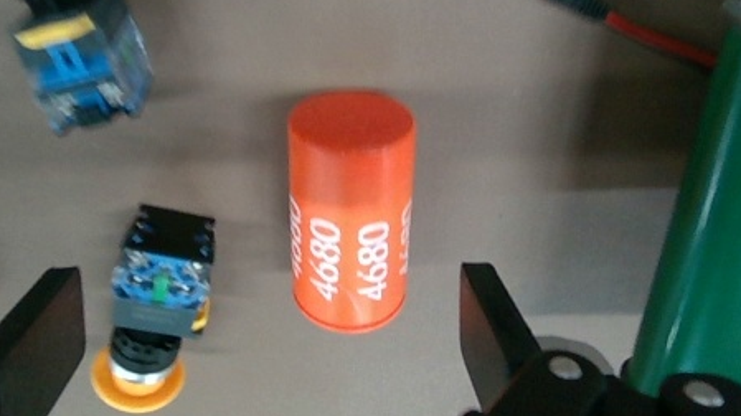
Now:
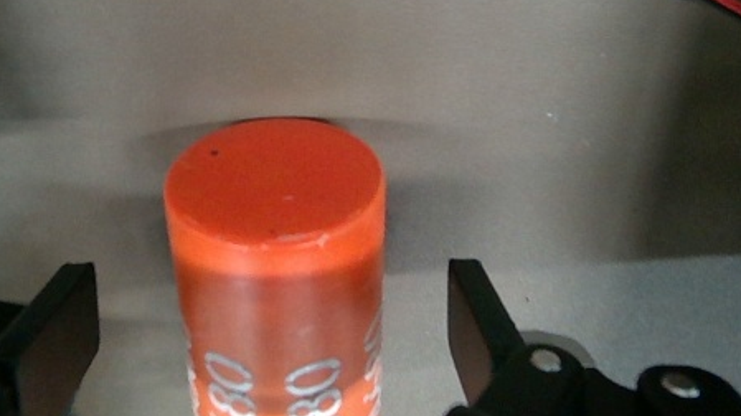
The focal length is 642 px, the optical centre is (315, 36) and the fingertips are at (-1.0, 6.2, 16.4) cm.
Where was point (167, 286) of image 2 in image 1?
[267, 200]
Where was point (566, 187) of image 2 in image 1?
[524, 139]
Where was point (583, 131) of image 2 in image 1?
[534, 102]
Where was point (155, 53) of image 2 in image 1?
[278, 49]
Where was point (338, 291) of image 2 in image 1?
[389, 182]
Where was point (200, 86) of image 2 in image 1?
[303, 69]
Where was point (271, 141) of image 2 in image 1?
[347, 100]
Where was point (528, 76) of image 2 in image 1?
[501, 68]
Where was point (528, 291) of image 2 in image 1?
[501, 209]
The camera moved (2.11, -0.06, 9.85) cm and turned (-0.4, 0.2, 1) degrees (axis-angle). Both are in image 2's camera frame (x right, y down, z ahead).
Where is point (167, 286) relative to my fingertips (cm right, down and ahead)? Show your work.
In image 1: (267, 200)
Lens distortion: small
With the camera's turn undone = (267, 200) rotated by (0.4, -0.2, -1) degrees = (268, 196)
Shift in x = 268 - 167 = 101 px
Pixels from centre = 268 - 315 = -47 px
Depth = (focal length × move right - pixels from centre × move ahead) / shift = (642 × 2.11 - (-47) × 9.85) / 101 = (1354.62 - (-462.95)) / 101 = 1817.57 / 101 = 18.0 cm
Right of the camera = (x - centre x) × depth / focal length = (167 - 315) × 18.0 / 642 = -4.1 cm
Down from the camera = (y - centre y) × depth / focal length = (286 - 36) × 18.0 / 642 = 7.0 cm
From the fingertips = (right, down, depth) - fingertips = (-4.1, 7.0, 18.0) - (-1.0, 6.2, 16.4) = (-3.1, 0.8, 1.6) cm
Would closing now pinch that exact spot? maybe
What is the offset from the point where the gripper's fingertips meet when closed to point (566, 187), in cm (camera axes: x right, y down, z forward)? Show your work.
In image 1: (524, 139)
Lens distortion: small
With the camera's turn undone = (524, 139) rotated by (0.4, -0.2, -1) degrees = (523, 131)
Shift in y = 131 - 187 = -56 px
Pixels from centre = 131 - 36 = 95 px
Depth = (focal length × move down - pixels from centre × move ahead) / shift = (642 × (-0.06) - 95 × 9.85) / (-56) = (-38.52 - 935.75) / (-56) = -974.27 / (-56) = 17.4 cm
Right of the camera = (x - centre x) × depth / focal length = (566 - 315) × 17.4 / 642 = 6.8 cm
Down from the camera = (y - centre y) × depth / focal length = (187 - 36) × 17.4 / 642 = 4.1 cm
From the fingertips = (right, down, depth) - fingertips = (6.8, 4.1, 17.4) - (-1.0, 6.2, 16.4) = (7.8, -2.1, 1.0) cm
Would closing now pinch that exact spot? no
